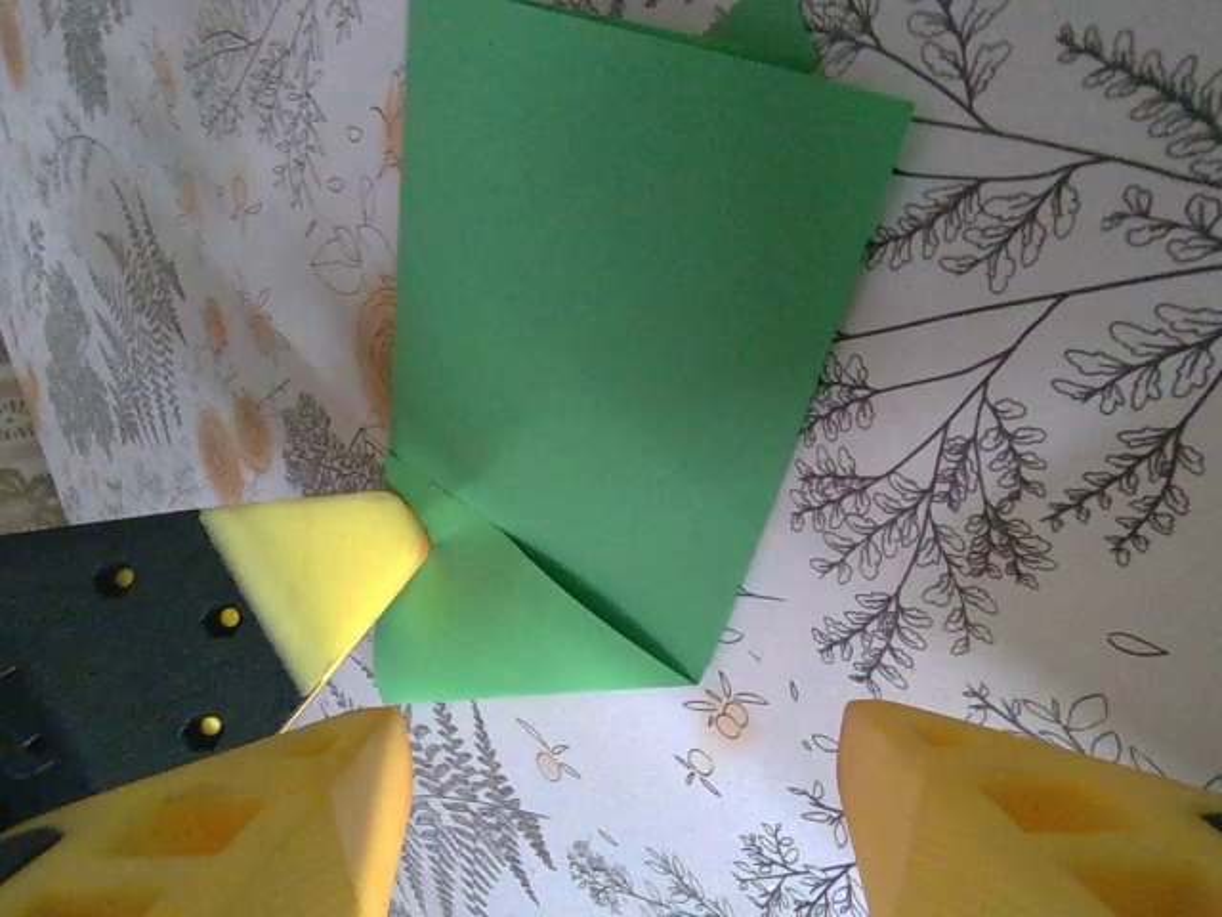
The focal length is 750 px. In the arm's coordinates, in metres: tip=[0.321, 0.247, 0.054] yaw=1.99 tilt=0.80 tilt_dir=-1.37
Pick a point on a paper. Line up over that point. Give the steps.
Paper: pixel (621, 310)
Going straight down, the gripper lands at: (797, 627)
Error right in the image ≈ -0.035 m
Error up in the image ≈ 0.049 m
Image right, in the arm's axes = (cos(yaw), sin(yaw)) = (cos(1.99), sin(1.99)) = (-0.407, 0.913)
Image up, in the arm's axes = (-sin(yaw), cos(yaw)) = (-0.913, -0.407)
Move = error right × image right + error up × image up = -0.035 × (-0.407, 0.913) + 0.049 × (-0.913, -0.407) = (-0.030, -0.052) m
Goal = tip + move = (0.321, 0.247) + (-0.030, -0.052) = (0.291, 0.195) m
Distance to move = √((-0.030)² + (-0.052)²) = 0.060 m
Lined up already (within 0.02 m)? 0.060 ≥ 0.02, so no
